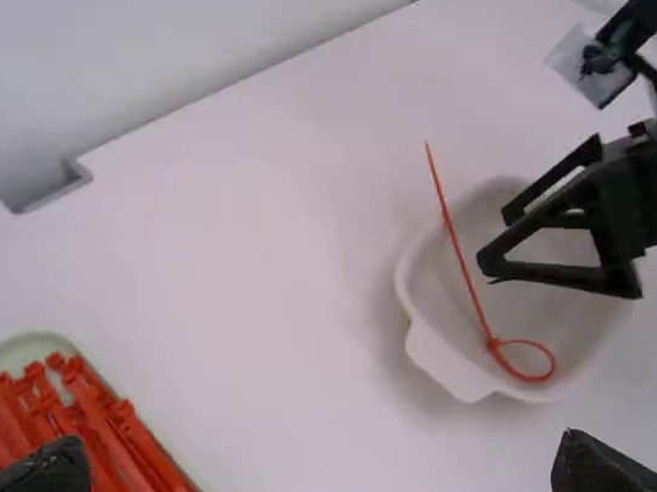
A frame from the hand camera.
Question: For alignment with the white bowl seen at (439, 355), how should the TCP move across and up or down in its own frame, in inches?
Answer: right 2.8; down 3.7

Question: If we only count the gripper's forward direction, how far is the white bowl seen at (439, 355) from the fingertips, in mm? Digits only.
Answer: 174

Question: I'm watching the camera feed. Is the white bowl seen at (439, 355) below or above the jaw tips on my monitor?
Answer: above

